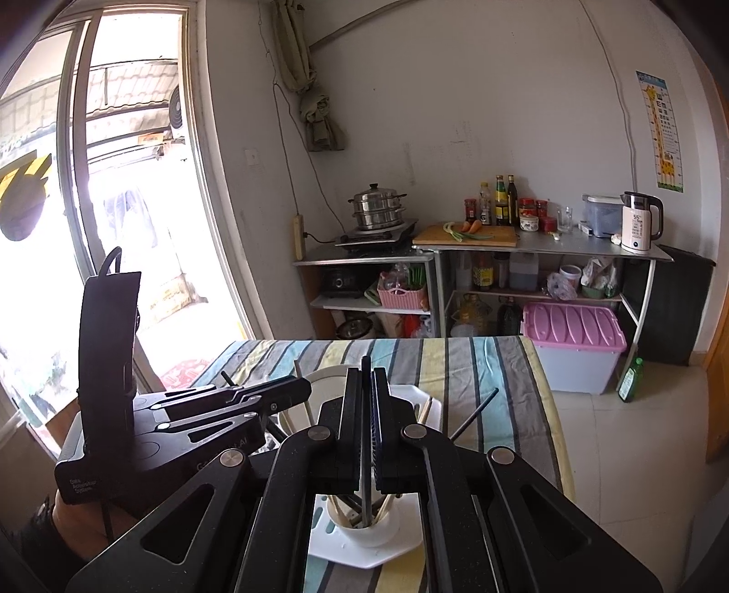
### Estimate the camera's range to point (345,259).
127.4 cm

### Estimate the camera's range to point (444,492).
5.3 cm

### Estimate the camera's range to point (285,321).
144.0 cm

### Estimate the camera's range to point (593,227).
93.6 cm

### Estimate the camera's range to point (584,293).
108.7 cm

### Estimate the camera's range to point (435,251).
111.2 cm

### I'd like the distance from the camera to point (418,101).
119.7 cm

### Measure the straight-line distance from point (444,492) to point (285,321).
145.1 cm

